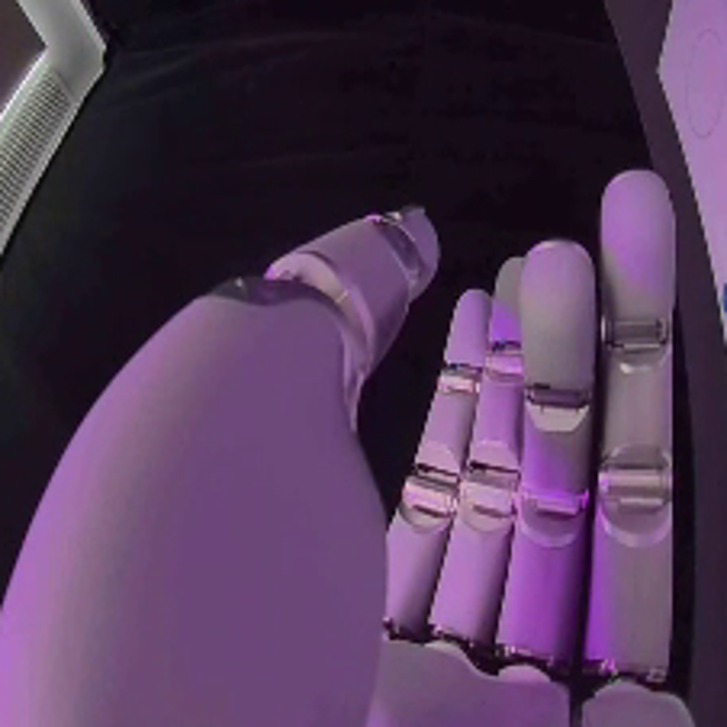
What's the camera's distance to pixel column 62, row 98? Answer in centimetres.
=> 125.1 cm
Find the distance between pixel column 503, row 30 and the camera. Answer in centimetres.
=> 89.1 cm
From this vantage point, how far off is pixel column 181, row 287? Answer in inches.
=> 32.8 in
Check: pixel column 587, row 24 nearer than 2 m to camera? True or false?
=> True
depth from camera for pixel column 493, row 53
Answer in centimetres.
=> 86.7 cm
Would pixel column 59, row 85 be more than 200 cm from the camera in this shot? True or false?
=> False
